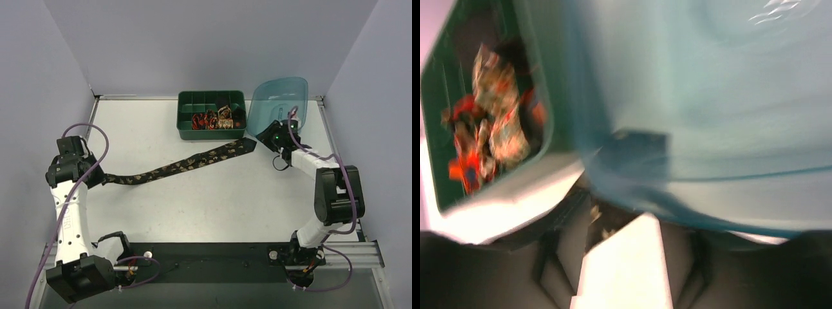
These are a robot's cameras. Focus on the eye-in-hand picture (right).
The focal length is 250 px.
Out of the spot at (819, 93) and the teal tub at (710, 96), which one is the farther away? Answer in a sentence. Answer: Of the pair the spot at (819, 93) and the teal tub at (710, 96), the one farther out is the teal tub at (710, 96).
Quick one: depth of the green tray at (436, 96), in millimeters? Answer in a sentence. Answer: From the lens, the green tray at (436, 96) is about 389 mm away.
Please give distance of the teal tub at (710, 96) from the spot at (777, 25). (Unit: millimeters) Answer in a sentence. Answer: The vector from the teal tub at (710, 96) to the spot at (777, 25) has a length of 64 mm.
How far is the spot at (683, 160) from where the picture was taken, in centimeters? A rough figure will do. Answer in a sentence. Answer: The camera sees the spot at (683, 160) at a depth of 21 cm.
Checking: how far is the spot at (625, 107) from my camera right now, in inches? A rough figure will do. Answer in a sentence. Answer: The z-distance from the camera to the spot at (625, 107) is 9 in.
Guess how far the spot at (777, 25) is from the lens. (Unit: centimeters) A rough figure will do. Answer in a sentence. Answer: From the lens, the spot at (777, 25) is about 17 cm away.
